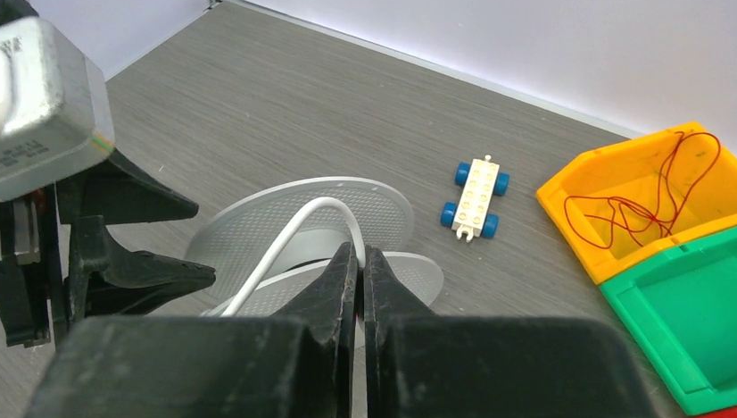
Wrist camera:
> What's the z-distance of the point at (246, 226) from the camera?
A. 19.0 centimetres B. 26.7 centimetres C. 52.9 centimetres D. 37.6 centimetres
B
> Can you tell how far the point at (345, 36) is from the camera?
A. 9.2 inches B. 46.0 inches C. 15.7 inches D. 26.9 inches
D
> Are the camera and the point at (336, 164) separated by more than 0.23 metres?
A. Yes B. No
A
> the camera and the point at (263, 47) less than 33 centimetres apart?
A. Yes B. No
B
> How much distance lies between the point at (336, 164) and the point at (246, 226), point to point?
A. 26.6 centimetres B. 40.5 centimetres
A
